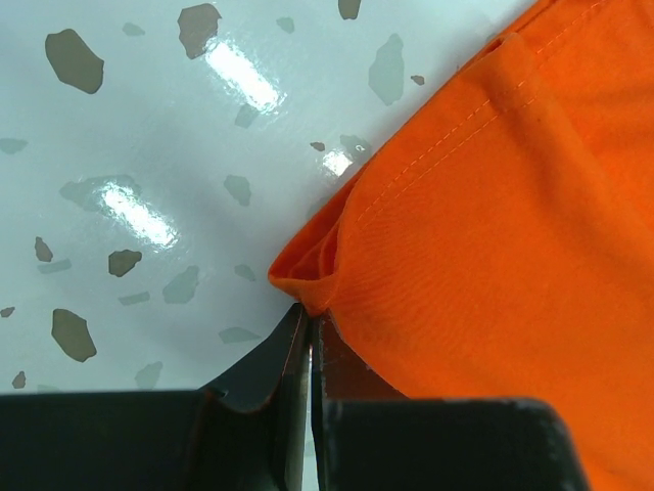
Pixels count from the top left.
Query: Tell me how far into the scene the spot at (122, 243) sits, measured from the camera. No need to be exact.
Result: 14 cm
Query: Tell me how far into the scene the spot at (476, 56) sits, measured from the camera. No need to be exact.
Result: 14 cm
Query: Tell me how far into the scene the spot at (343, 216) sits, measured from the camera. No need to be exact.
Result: 15 cm
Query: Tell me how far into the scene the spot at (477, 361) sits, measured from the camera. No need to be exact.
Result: 16 cm
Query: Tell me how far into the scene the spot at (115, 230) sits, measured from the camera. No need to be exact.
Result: 14 cm
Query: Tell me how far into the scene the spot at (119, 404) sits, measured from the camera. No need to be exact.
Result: 3 cm
